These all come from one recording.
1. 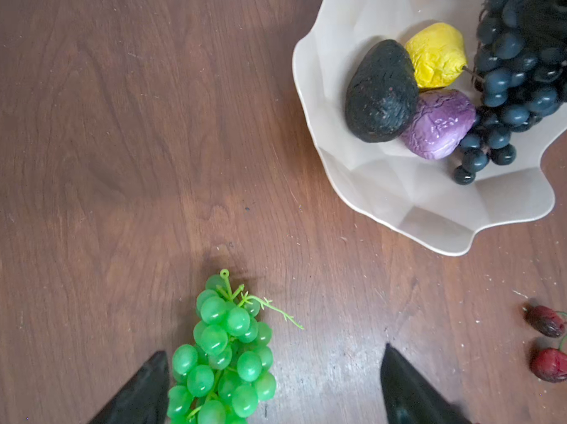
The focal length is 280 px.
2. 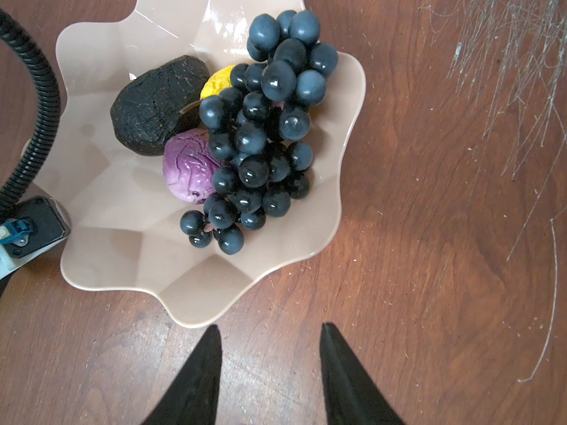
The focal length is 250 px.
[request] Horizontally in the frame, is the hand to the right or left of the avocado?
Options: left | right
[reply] right
